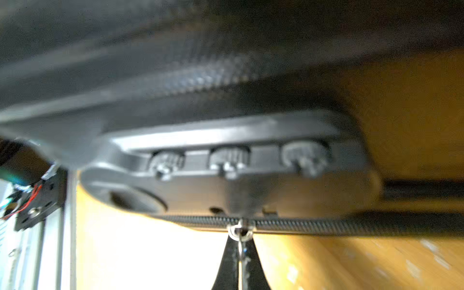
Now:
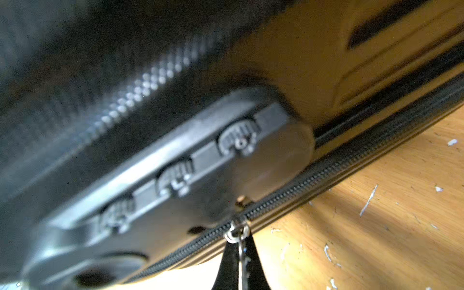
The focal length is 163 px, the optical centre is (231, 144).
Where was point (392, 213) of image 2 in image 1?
out of view
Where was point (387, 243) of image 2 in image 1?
out of view
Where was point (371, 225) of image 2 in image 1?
out of view
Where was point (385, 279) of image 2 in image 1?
out of view
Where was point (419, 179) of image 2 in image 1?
out of view
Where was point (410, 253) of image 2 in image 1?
out of view
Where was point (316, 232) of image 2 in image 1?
out of view
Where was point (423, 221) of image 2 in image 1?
out of view
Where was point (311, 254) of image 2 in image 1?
out of view
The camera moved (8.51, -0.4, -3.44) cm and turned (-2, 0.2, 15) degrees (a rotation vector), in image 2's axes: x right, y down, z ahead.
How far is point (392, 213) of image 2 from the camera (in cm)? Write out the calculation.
In image 1: out of view, so can't triangulate
Depth: about 13.8 cm
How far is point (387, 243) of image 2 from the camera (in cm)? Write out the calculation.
In image 1: out of view, so can't triangulate
Depth: about 13.1 cm
